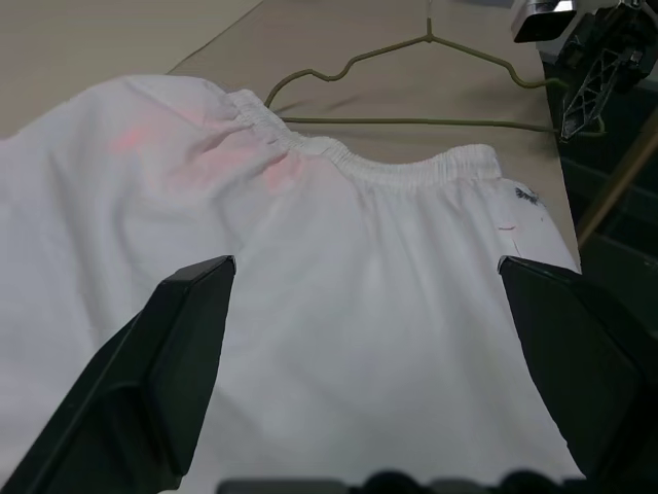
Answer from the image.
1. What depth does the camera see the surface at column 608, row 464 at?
6.6 cm, roughly.
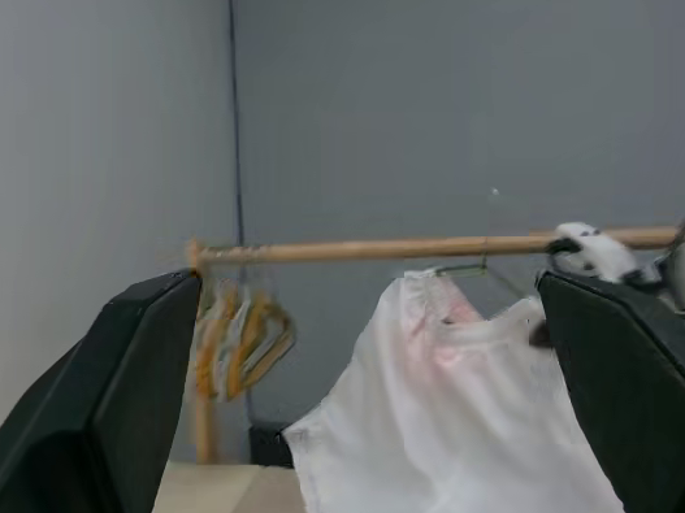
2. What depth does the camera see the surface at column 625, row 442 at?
8.0 cm, roughly.
